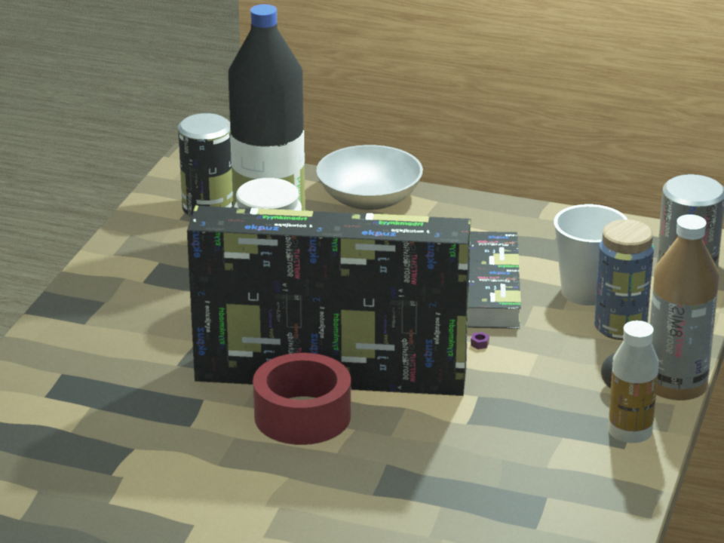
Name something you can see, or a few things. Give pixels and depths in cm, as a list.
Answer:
- box (331,295): 220.9 cm
- nut (480,340): 233.8 cm

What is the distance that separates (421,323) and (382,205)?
0.40 meters

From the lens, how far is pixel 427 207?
2625mm

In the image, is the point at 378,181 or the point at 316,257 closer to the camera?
the point at 316,257

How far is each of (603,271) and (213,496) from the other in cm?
52.8

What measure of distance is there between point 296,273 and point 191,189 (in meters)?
0.41

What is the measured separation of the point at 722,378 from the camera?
3.01 m

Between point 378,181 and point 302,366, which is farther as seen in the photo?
point 378,181

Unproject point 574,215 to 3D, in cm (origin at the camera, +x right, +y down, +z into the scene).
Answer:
(25.1, -6.6, 243.4)

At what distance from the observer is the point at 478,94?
2.91 meters

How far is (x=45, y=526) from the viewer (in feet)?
6.77

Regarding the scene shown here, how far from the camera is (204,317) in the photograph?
224.0cm

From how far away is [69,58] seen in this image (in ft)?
16.32

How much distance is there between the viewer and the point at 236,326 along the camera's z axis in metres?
2.24

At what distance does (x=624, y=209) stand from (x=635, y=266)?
0.63 metres

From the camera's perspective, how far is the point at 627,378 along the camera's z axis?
84.51 inches

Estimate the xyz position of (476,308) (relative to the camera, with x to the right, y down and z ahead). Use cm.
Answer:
(13.1, 4.3, 236.9)
